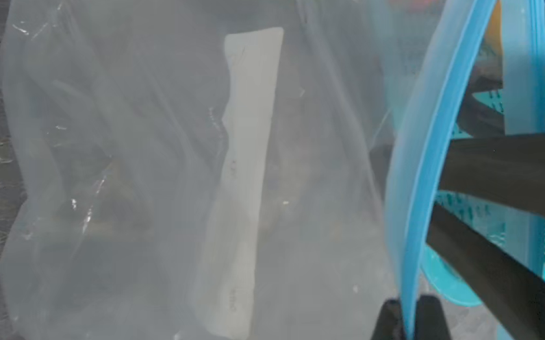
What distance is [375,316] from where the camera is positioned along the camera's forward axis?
1.103ft

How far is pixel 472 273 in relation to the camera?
4.53 inches

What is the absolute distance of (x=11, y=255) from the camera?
36.5cm

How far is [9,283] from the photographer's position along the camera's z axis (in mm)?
362

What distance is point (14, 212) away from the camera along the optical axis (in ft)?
1.213

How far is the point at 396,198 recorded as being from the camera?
92mm

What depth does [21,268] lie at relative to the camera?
362mm

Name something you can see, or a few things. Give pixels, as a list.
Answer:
- clear zip-top bag (184,141)
